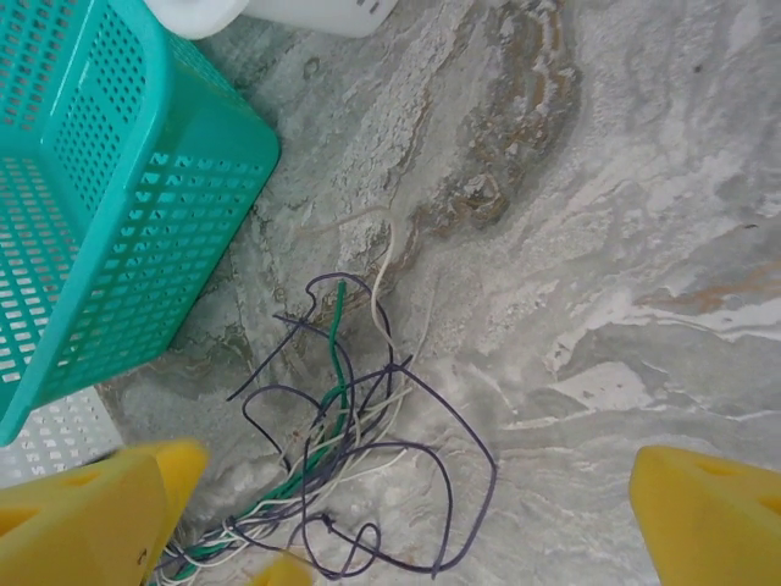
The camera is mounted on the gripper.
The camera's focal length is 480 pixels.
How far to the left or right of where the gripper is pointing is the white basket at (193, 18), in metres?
Probably 0.073 metres to the left.
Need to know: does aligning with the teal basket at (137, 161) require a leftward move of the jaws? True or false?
true
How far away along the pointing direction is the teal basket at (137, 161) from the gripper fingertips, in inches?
5.0 inches or so.
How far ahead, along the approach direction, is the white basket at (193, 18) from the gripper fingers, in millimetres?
Approximately 128 millimetres.
